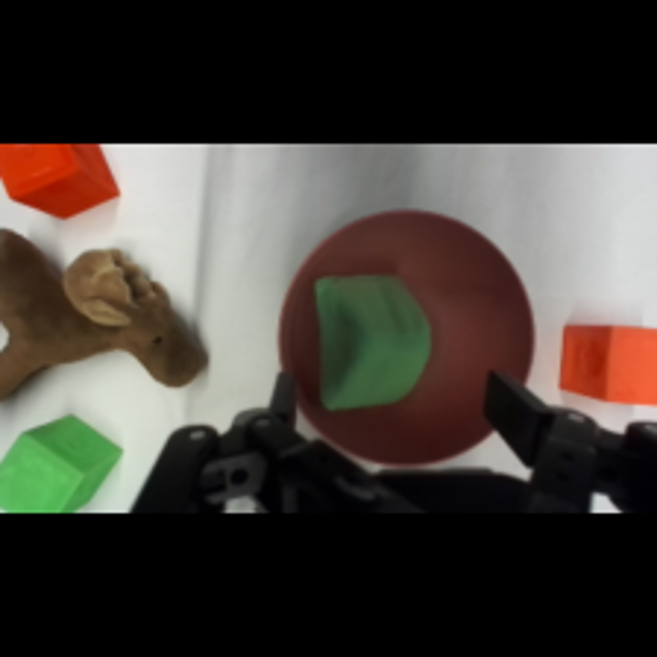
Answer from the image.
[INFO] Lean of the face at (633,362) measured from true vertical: 88 degrees
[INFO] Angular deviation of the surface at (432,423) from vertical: 35 degrees
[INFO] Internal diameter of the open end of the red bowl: 0.169 metres
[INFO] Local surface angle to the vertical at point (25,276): 50 degrees
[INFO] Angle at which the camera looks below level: 89 degrees
